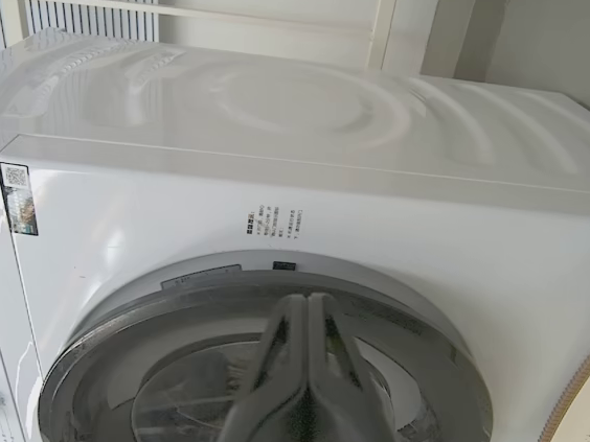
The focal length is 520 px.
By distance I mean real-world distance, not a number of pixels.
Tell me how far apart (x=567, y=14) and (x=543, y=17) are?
85 mm

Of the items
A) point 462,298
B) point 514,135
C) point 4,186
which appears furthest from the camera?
point 514,135

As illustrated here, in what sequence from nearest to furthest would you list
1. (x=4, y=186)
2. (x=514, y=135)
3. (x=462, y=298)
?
(x=4, y=186) → (x=462, y=298) → (x=514, y=135)

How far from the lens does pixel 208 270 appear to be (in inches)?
17.71

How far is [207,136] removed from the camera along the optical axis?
51.2cm

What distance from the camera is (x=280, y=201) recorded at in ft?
1.464

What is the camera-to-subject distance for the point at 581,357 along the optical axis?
554 mm

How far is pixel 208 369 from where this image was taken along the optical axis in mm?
521

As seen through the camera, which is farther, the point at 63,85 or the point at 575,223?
the point at 63,85

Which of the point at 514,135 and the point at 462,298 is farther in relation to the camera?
the point at 514,135

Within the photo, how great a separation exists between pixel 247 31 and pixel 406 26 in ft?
1.362

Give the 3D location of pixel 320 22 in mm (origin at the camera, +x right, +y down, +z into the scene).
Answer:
(62, -508, 1369)

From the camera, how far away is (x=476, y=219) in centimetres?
46.2

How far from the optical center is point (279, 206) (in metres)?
0.448

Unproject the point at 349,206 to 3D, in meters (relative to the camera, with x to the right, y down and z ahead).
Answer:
(0.046, -0.012, 0.450)

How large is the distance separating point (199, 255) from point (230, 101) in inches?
8.79

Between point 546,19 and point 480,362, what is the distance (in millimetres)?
730

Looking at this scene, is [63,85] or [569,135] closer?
[63,85]

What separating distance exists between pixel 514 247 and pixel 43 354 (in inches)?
19.05

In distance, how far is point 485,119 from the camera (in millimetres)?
690

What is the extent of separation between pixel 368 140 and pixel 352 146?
32 millimetres

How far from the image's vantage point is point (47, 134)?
18.26 inches

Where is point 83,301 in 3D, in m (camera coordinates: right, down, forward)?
(-0.207, 0.078, 0.490)
